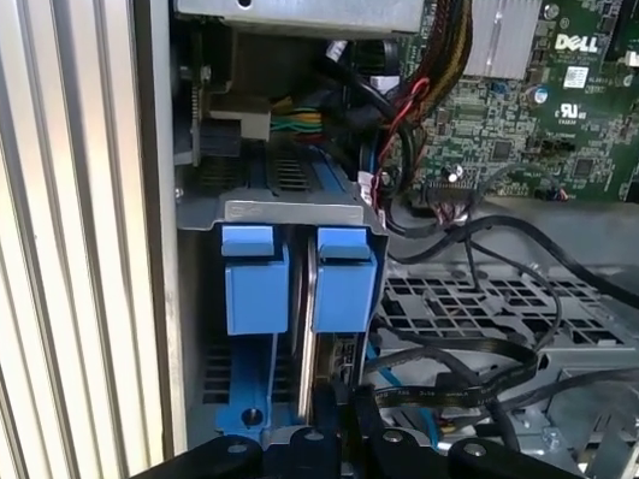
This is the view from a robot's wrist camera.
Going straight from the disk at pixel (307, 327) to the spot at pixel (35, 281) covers 22.4 cm.
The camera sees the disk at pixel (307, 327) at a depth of 17.2 cm.
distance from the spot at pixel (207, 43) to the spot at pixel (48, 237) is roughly 21.0 cm
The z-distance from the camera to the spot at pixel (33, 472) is 35.1 cm.
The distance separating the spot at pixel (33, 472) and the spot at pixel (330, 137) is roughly 34.4 cm.
